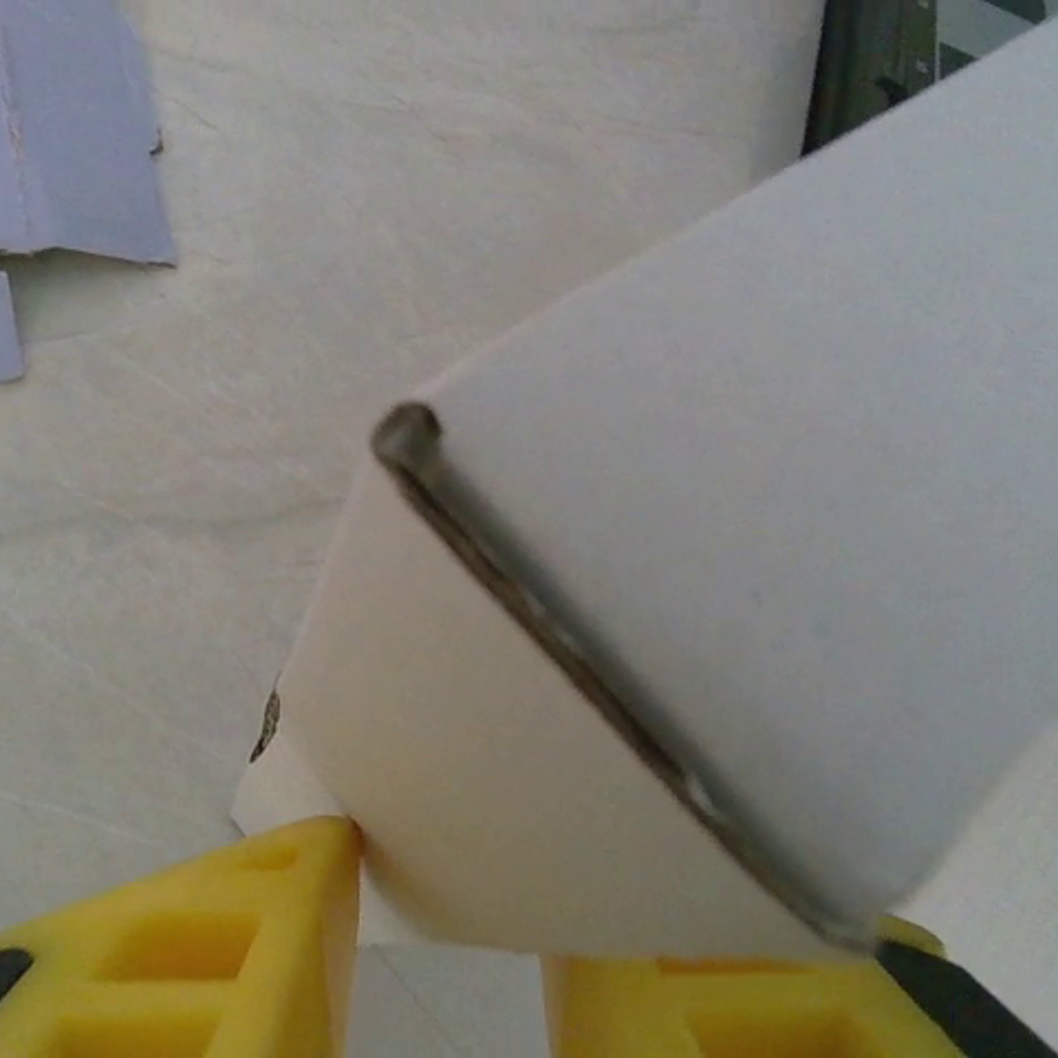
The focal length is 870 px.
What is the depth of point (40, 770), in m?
0.144
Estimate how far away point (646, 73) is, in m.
0.289
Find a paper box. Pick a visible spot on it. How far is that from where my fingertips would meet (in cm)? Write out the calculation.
Where the fingertips would meet: pixel (446, 859), depth ~ 9.3 cm
Paper box: pixel (719, 583), depth ~ 4.5 cm
Ahead = object depth - fingertip depth = 4.5 - 9.3 = -4.8 cm
Right of the fingertips ~ 1.4 cm
Down from the fingertips ~ -3.2 cm
Straight-line distance = sqrt(ahead**2 + right**2 + down**2) = sqrt((-4.8)**2 + 1.4**2 + (-3.2)**2) = 5.9 cm
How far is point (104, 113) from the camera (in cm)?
21.1
